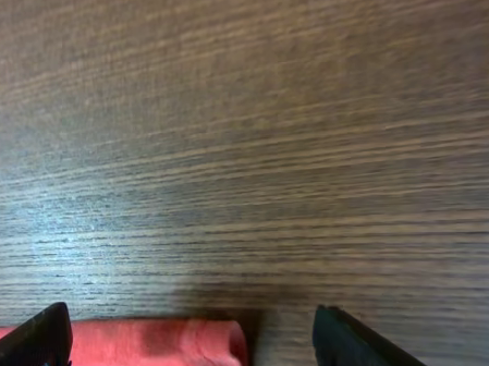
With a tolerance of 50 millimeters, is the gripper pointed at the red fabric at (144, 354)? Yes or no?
yes
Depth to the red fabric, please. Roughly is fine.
121 millimeters
